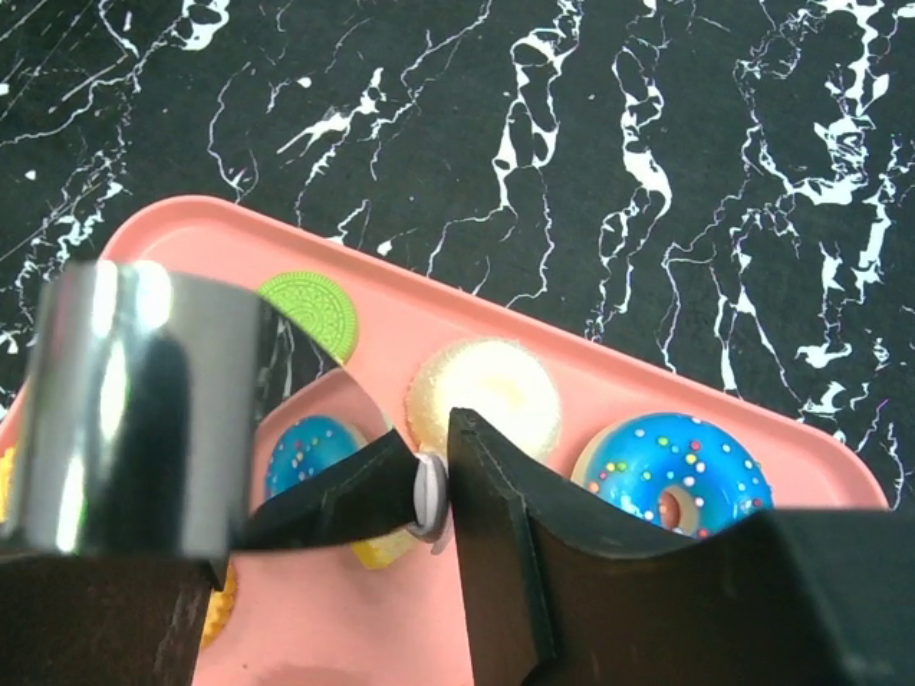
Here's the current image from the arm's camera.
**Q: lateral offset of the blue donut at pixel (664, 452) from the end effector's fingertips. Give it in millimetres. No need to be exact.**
My estimate is 102 millimeters right.

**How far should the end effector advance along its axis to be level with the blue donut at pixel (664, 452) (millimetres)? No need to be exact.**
The blue donut at pixel (664, 452) is 20 millimeters ahead.

